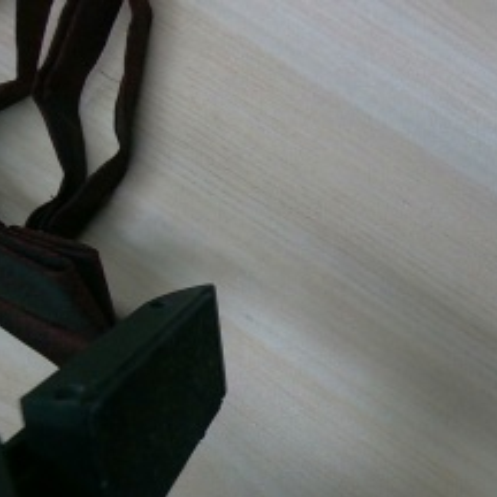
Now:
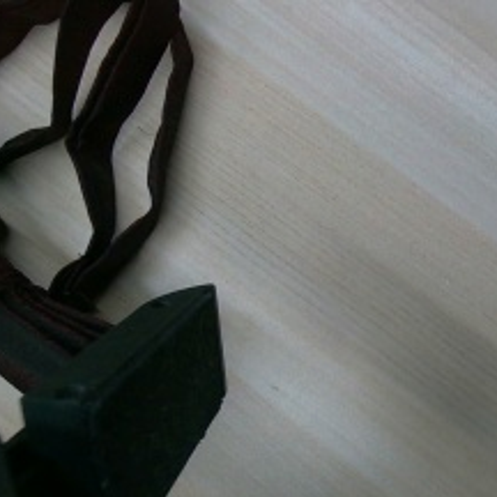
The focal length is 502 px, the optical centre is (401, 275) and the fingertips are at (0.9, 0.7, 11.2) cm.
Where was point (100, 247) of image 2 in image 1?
[71, 188]
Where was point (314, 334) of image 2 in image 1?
[284, 264]
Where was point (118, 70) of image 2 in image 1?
[78, 19]
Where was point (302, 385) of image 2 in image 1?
[276, 314]
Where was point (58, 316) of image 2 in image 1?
[34, 240]
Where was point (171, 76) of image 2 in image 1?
[130, 26]
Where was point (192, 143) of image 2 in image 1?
[155, 92]
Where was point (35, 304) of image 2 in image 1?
[11, 232]
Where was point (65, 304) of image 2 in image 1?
[41, 231]
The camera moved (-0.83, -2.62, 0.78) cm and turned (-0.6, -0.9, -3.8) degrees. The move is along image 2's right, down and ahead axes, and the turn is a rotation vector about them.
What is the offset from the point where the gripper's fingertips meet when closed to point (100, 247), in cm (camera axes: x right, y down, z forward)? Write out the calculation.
Match in image 1: (71, 188)
Lens distortion: small
Without the rotation = (71, 188) rotated by (0.6, 0.9, 3.8) degrees = (88, 162)
Disparity in y = 162 − 247 = -85 px
Pixels from centre = 162 − 275 = -113 px
Depth = (focal length × move down − pixels from centre × move ahead) ÷ disparity = (502 × (-2.62) − (-113) × 0.78) ÷ (-85) = (-1315.24 − (-88.14)) ÷ (-85) = -1227.1 ÷ (-85) = 14.4 cm
Right of the camera = (x − centre x) × depth ÷ focal length = (100 − 401) × 14.4 ÷ 502 = -8.6 cm
Down from the camera = (y − centre y) × depth ÷ focal length = (247 − 275) × 14.4 ÷ 502 = -0.8 cm
Offset = (right, down, depth) − fingertips = (-8.6, -0.8, 14.4) − (0.9, 0.7, 11.2) = (-9.5, -1.5, 3.2) cm
Is that point where the fingertips would close? no
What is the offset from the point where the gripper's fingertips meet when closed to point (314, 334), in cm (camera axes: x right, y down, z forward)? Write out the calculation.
Match in image 1: (284, 264)
Lens distortion: small
Without the rotation = (284, 264) rotated by (0.6, 0.9, 3.8) degrees = (293, 251)
Disparity in y = 251 − 334 = -83 px
Pixels from centre = 251 − 275 = -24 px
Depth = (focal length × move down − pixels from centre × move ahead) ÷ disparity = (502 × (-2.62) − (-24) × 0.78) ÷ (-83) = (-1315.24 − (-18.72)) ÷ (-83) = -1296.52 ÷ (-83) = 15.6 cm
Right of the camera = (x − centre x) × depth ÷ focal length = (314 − 401) × 15.6 ÷ 502 = -2.7 cm
Down from the camera = (y − centre y) × depth ÷ focal length = (334 − 275) × 15.6 ÷ 502 = 1.8 cm
Offset = (right, down, depth) − fingertips = (-2.7, 1.8, 15.6) − (0.9, 0.7, 11.2) = (-3.6, 1.1, 4.4) cm
Is that point where the fingertips would close? no
